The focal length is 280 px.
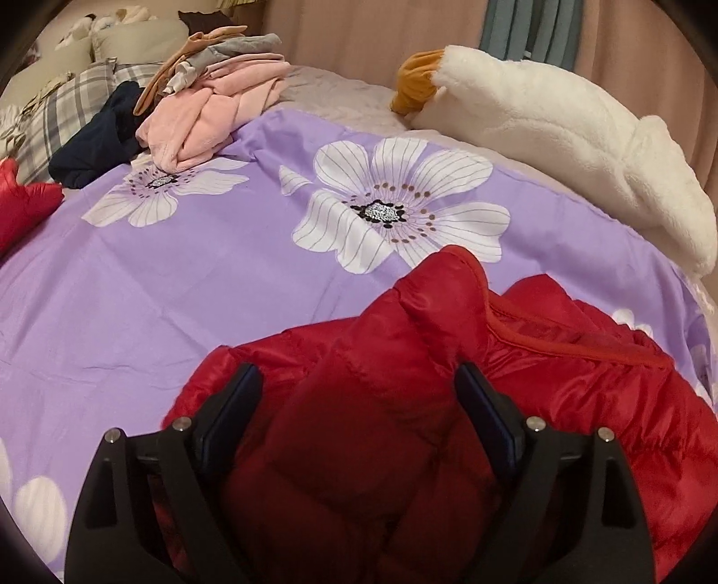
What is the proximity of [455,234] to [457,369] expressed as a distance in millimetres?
171

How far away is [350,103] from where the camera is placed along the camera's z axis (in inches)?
17.67

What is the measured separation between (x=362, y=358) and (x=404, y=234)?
153 mm

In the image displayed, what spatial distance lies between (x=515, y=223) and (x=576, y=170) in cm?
13.2

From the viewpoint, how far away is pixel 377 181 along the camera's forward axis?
27.2 centimetres

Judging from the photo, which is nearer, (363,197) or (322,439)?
(322,439)

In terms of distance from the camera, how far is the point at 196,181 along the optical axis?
0.895 ft

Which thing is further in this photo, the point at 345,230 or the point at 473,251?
the point at 473,251

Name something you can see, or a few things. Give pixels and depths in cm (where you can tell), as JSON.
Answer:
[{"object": "plaid pillow", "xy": [67, 112]}, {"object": "purple flowered bed cover", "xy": [202, 292], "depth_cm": 15.6}, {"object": "navy garment", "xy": [94, 148]}, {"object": "white fleece garment", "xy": [561, 135], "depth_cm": 21.4}, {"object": "red puffer jacket", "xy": [561, 360], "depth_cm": 10.7}]

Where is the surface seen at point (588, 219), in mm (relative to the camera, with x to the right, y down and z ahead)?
(230, -76, 198)

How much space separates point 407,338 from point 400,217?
170 mm

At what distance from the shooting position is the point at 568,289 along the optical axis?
0.208m

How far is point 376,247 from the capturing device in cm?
18.3

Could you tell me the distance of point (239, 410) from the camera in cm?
8.5

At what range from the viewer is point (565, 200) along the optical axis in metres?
0.211

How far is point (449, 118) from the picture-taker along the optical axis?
323mm

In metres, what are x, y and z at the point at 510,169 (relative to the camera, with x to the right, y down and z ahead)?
(0.159, -0.132, 0.240)
